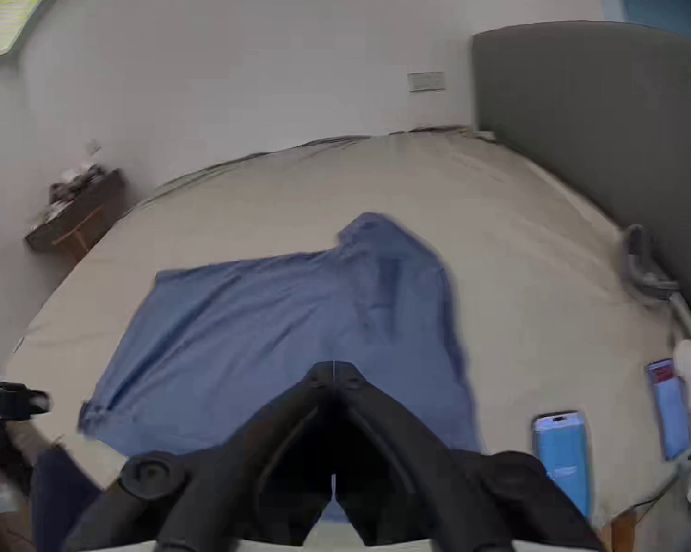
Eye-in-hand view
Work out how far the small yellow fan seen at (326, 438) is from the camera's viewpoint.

I can't spot any small yellow fan.

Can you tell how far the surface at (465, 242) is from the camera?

Depth: 0.501 meters.

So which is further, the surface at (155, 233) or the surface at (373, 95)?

That's the surface at (373, 95).

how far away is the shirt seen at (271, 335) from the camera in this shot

Looks like 0.404 meters.

